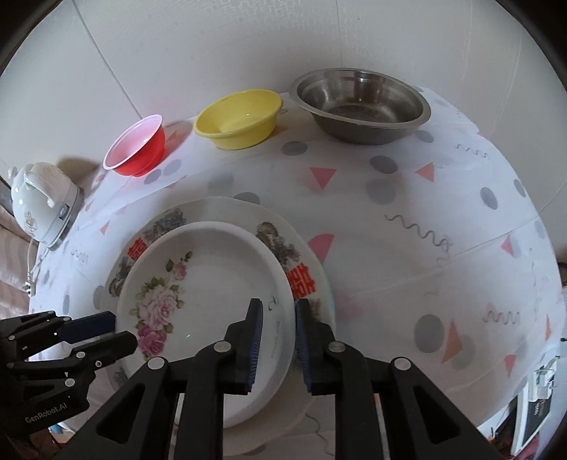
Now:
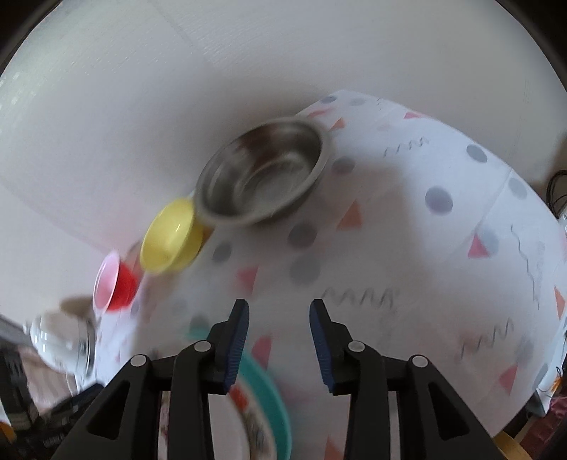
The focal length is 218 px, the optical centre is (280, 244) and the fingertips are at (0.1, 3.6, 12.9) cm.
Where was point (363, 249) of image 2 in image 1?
[432, 198]
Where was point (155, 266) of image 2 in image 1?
[209, 133]
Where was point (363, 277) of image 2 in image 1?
[429, 219]
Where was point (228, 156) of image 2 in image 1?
[334, 77]
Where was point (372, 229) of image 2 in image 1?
[441, 189]
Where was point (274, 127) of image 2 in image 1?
[382, 81]
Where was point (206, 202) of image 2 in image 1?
[300, 96]
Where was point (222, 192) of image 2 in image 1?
[317, 97]
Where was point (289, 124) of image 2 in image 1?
[397, 85]
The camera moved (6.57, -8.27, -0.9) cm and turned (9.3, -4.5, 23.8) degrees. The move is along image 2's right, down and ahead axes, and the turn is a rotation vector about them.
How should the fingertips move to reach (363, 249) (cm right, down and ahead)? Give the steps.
In image 1: (432, 198)
Lens distortion: too large to triangulate
Depth by eye: about 18.2 cm
Right of the camera: about 7.3 cm
Down from the camera: about 0.5 cm
Offset = (right, down, depth) - fingertips = (7.3, 0.5, 18.2) - (0.1, 3.6, 12.9) = (7.2, -3.1, 5.3) cm
If I closed now, would that point be between the fingertips? no
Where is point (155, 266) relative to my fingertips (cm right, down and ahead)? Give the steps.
In image 1: (209, 133)
Lens distortion: too large to triangulate
Depth by eye: about 25.6 cm
Right of the camera: about -16.7 cm
Down from the camera: about 3.0 cm
Offset = (right, down, depth) - fingertips = (-16.7, 3.0, 25.6) - (0.1, 3.6, 12.9) = (-16.8, -0.6, 12.7) cm
If I closed now, would that point be between the fingertips? no
